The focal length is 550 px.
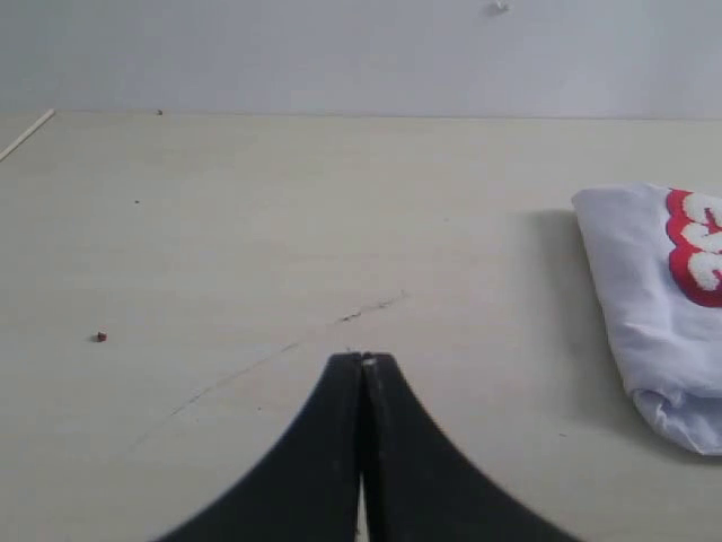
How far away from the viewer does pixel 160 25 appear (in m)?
0.617

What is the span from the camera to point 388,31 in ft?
2.035

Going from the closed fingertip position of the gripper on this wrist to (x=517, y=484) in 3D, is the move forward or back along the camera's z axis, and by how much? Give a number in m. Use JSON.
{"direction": "forward", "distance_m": 0.167}

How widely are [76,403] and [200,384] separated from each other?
7.0 centimetres

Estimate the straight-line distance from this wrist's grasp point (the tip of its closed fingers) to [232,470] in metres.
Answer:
0.204

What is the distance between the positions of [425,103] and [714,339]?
41.9 cm

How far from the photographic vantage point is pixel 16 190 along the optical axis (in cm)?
52.5

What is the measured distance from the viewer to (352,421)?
88 mm

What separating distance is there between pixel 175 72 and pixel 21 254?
11.72 inches

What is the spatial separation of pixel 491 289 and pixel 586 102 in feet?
1.217

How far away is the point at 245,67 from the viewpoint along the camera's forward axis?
25.43 inches

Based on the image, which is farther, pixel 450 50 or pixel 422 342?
pixel 450 50

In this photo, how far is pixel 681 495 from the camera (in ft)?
0.928

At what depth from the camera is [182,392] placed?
33.3 centimetres

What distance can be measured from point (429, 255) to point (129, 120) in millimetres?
422

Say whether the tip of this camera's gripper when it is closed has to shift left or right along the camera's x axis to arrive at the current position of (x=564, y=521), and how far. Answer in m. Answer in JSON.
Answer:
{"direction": "right", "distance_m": 0.098}

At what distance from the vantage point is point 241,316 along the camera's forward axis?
38.6 cm

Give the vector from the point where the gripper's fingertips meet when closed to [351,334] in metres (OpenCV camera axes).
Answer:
(-0.007, 0.028, 0.253)

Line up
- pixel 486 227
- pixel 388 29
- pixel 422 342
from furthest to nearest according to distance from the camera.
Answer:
pixel 388 29, pixel 486 227, pixel 422 342

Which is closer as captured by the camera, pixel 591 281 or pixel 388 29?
pixel 591 281

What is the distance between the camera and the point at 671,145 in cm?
62.1

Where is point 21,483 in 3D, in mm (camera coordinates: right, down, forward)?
(-172, 121, 285)

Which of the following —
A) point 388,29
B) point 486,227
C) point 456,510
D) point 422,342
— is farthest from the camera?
point 388,29

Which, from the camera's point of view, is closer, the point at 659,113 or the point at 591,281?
the point at 591,281

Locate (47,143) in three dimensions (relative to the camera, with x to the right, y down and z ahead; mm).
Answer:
(-336, -110, 606)

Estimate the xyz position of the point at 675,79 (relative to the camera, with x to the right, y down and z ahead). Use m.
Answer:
(0.367, -0.193, 0.651)

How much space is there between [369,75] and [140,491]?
1.659 ft
